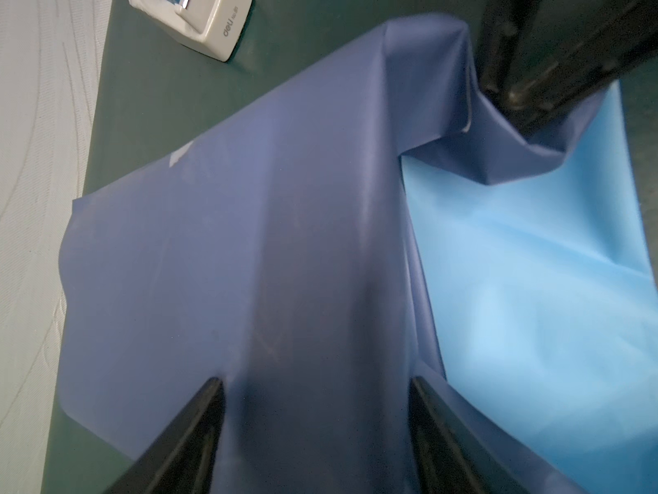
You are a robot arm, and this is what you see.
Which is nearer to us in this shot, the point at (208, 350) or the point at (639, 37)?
In the depth comparison of the point at (208, 350) and the point at (639, 37), the closer one is the point at (639, 37).
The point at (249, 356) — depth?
The point at (249, 356) lies at roughly 8.8 centimetres from the camera.
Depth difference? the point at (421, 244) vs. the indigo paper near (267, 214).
The range offset of the point at (421, 244) beyond the indigo paper near (267, 214) is 4.6 centimetres.
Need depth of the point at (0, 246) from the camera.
The scene depth at the point at (0, 246) is 32.2 centimetres.
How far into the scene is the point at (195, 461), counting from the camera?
The camera is separated from the point at (195, 461) by 7.5 centimetres.
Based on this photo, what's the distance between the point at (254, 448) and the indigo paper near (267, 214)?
Going straight from the point at (254, 448) to the indigo paper near (267, 214) covers 6.7 centimetres.
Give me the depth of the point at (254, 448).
By my estimate, the point at (254, 448) is 8.4 centimetres from the camera.
